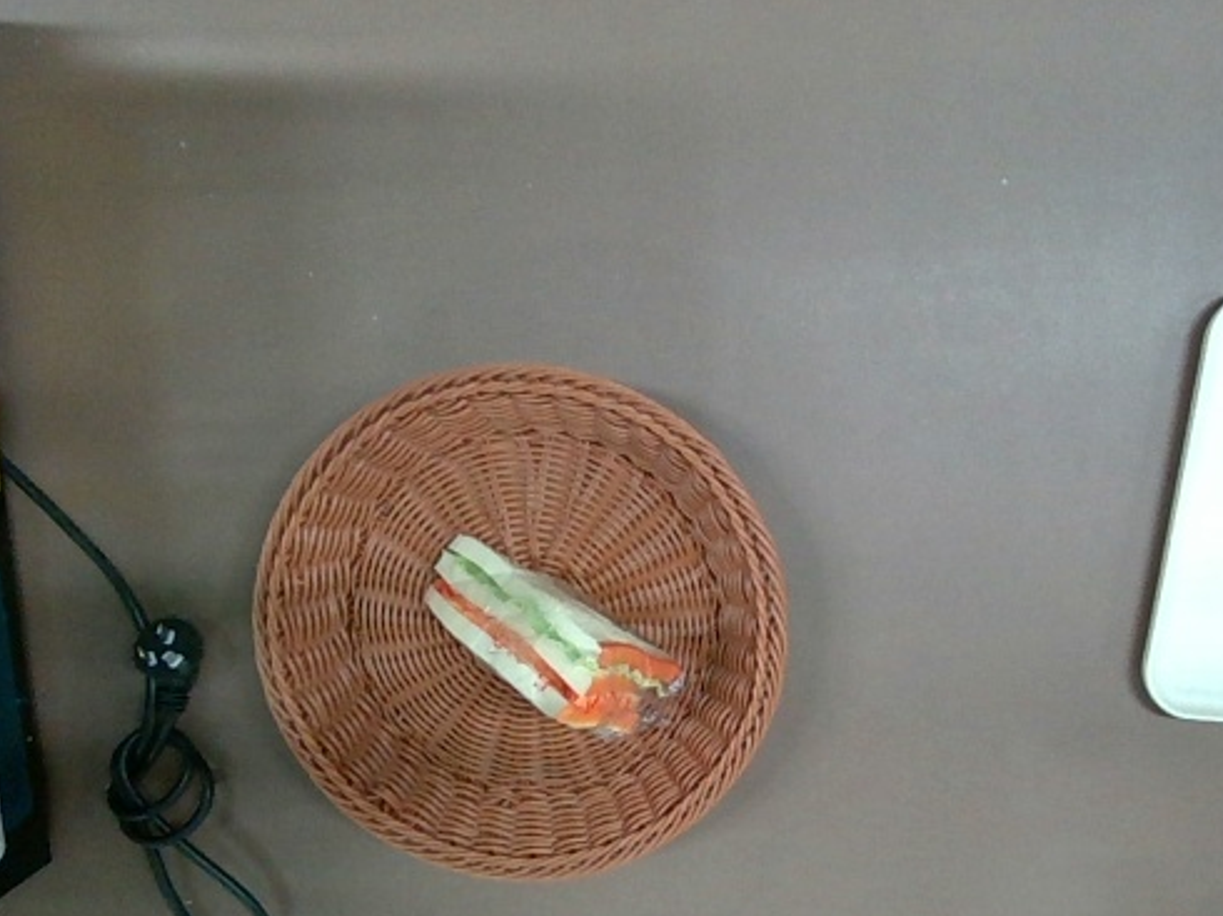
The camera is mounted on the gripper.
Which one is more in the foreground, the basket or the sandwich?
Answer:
The sandwich.
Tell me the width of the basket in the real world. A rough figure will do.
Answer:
29 cm.
